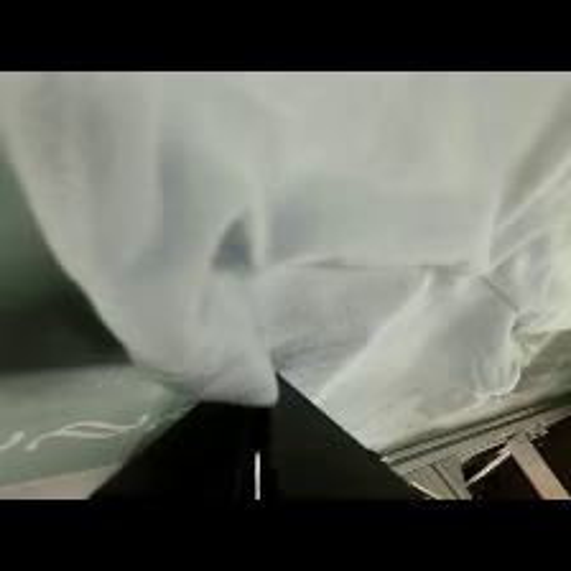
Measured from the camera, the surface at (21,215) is nine centimetres away.
